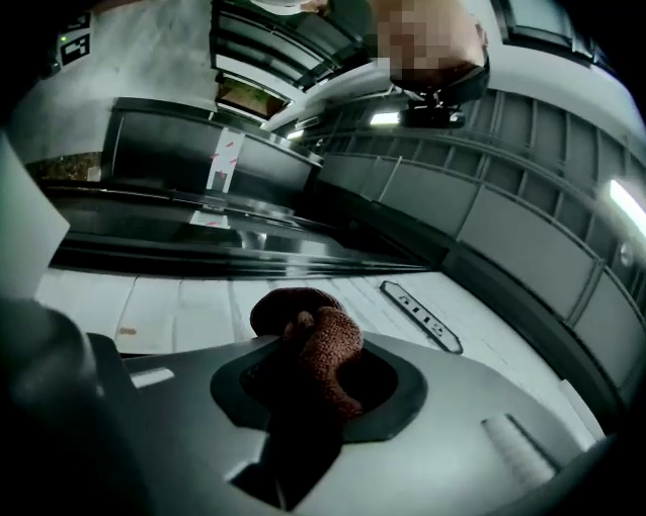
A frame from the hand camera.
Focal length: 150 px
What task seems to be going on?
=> Unclear, perhaps handling items at a work surface
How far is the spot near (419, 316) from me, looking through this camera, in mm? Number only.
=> 332
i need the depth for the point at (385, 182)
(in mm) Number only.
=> 1811
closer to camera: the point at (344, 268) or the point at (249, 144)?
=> point at (344, 268)
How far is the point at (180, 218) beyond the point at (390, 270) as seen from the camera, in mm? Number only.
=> 89
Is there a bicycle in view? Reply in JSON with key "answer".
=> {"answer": "no"}
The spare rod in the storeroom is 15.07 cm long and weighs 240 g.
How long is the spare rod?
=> 15.07 cm
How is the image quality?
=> Soft, with strong fisheye distortion
